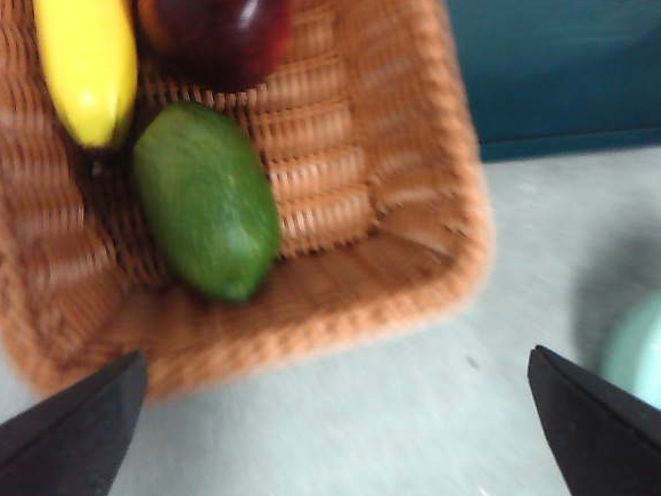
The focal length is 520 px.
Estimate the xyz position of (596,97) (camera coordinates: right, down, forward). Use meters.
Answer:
(0.155, -0.088, 0.300)

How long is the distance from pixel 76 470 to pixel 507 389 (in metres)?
0.247

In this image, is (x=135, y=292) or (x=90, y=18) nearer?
(x=90, y=18)

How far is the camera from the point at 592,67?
0.299m

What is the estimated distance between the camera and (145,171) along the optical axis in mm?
204

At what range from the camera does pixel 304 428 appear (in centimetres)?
27.2

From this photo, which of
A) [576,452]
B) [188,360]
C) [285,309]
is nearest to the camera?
[576,452]

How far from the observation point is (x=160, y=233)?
0.672ft

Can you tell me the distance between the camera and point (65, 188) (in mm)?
223

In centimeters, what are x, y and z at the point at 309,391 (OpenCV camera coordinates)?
(-1.1, 7.5, 27.2)

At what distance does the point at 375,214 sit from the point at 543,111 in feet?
0.387

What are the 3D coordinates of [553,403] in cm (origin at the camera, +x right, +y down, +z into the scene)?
(4.7, 3.2, 10.9)

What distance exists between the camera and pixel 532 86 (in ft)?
0.958

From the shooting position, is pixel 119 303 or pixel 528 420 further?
pixel 528 420

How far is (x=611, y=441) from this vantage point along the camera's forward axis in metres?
0.090

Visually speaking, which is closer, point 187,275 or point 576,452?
point 576,452

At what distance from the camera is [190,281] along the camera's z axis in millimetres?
210

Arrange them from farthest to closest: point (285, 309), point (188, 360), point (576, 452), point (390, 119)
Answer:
1. point (390, 119)
2. point (285, 309)
3. point (188, 360)
4. point (576, 452)

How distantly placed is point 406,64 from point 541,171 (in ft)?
0.381

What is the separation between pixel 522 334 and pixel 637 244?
0.091 meters

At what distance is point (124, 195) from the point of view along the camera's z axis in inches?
9.62

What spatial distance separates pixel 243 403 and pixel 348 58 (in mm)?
183

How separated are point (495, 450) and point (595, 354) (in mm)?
82
